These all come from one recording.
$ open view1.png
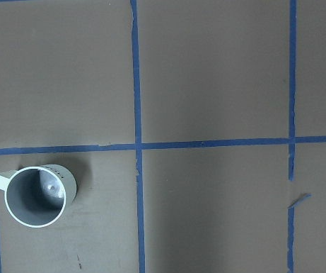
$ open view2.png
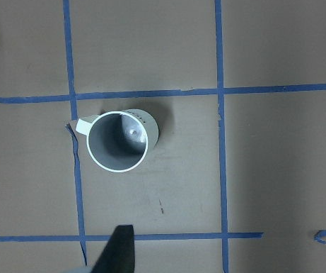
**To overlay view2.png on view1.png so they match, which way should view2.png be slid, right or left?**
Left

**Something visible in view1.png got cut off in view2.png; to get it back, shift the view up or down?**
Up

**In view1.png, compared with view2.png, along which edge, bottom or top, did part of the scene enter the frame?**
Top

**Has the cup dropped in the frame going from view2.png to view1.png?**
Yes

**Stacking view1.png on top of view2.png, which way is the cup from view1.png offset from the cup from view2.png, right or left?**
Left

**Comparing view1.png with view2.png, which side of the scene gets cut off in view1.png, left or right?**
Left

